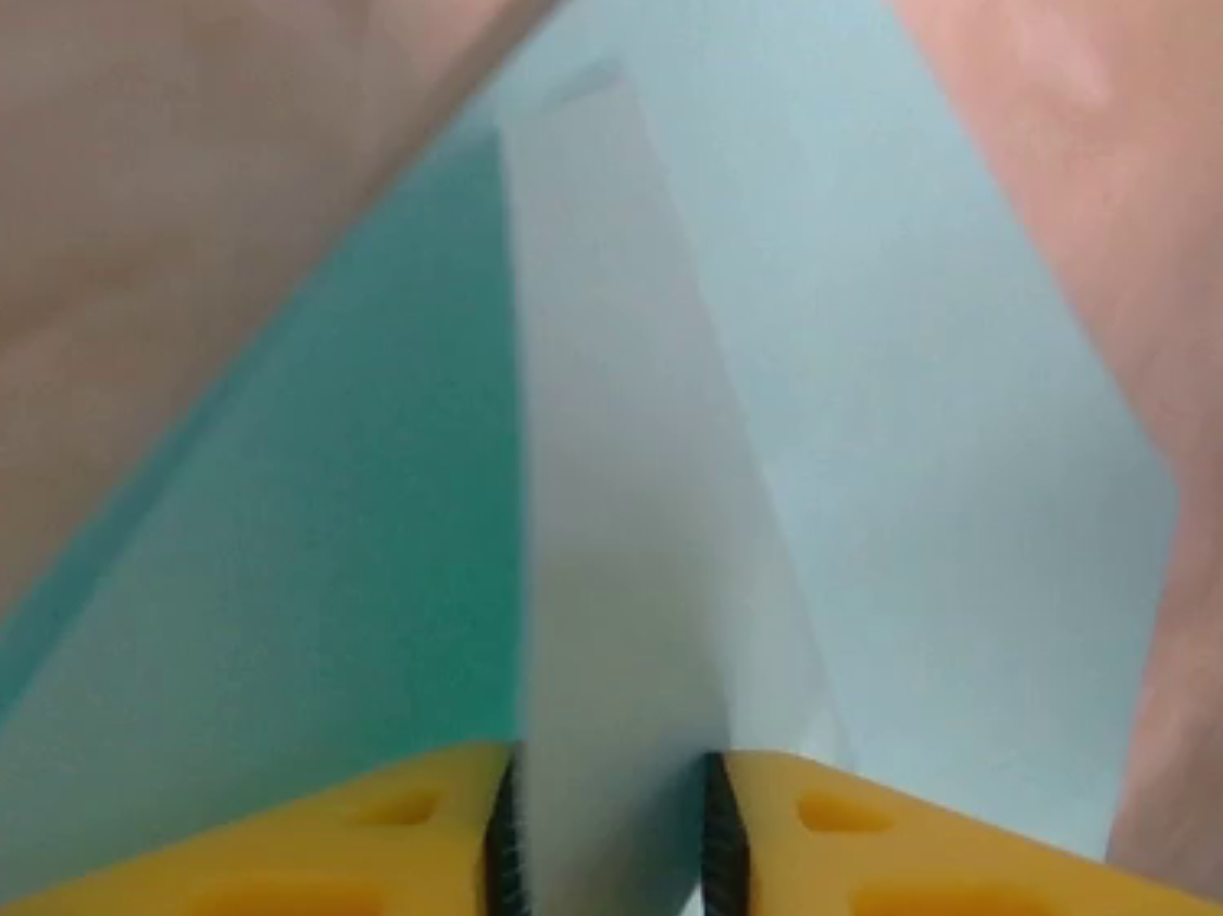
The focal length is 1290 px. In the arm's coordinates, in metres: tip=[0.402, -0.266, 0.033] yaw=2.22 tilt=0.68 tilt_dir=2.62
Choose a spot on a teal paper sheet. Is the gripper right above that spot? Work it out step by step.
Teal paper sheet: at (282, 614)
Spot straight below the gripper: (613, 801)
Error right in the image ≈ -0.018 m
Error up in the image ≈ 0.014 m
Image right, in the arm's axes = (cos(yaw), sin(yaw)) = (cos(2.22), sin(2.22)) = (-0.605, 0.797)
Image up, in the arm's axes = (-sin(yaw), cos(yaw)) = (-0.797, -0.605)
Move = error right × image right + error up × image up = -0.018 × (-0.605, 0.797) + 0.014 × (-0.797, -0.605) = (0.000, -0.023) m
Goal = tip + move = (0.402, -0.266) + (0.000, -0.023) = (0.402, -0.289) m
Distance to move = √(0.000² + (-0.023)²) = 0.023 m
Lined up (within 0.02 m)? 0.023 ≥ 0.02, so no
